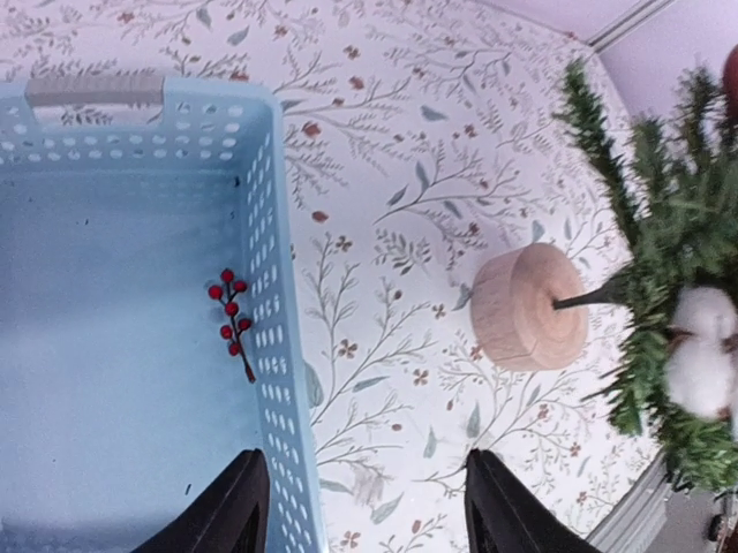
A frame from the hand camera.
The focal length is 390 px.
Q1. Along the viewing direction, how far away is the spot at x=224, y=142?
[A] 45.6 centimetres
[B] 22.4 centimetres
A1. [B]

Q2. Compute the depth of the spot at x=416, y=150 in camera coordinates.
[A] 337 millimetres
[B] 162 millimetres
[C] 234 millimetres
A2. [A]

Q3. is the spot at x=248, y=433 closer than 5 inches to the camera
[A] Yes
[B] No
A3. [B]

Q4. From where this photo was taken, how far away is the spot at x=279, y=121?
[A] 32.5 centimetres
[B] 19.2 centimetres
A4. [B]

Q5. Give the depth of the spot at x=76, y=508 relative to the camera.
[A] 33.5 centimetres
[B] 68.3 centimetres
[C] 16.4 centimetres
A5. [C]

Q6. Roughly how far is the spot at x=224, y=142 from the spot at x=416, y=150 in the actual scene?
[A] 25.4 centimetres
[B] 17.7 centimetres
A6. [B]

